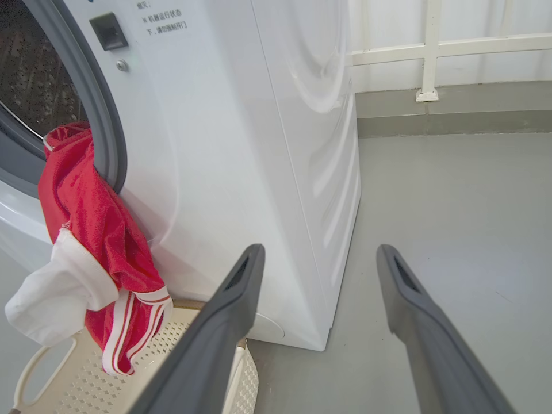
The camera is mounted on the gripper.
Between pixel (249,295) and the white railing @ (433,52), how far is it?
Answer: 43.5 in
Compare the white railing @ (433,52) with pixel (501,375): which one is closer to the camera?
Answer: pixel (501,375)
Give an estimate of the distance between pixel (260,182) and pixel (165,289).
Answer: 8.0 in
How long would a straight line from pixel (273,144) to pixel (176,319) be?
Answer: 13.7 in
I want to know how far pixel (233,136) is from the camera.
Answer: 8.5 in
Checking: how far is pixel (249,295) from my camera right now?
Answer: 3.3 in
